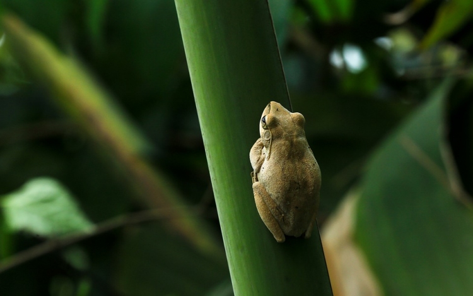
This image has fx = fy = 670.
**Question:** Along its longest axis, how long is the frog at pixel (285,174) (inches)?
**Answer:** 1.9 inches or so.

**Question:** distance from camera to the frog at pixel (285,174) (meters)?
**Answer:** Somewhere near 0.246 meters.

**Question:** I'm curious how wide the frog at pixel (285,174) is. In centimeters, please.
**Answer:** It measures about 2.4 centimeters.

